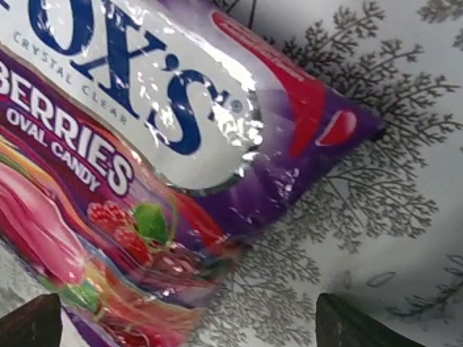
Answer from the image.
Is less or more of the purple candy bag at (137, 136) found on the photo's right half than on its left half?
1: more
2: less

2

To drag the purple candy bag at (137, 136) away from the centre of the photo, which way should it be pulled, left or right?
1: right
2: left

2

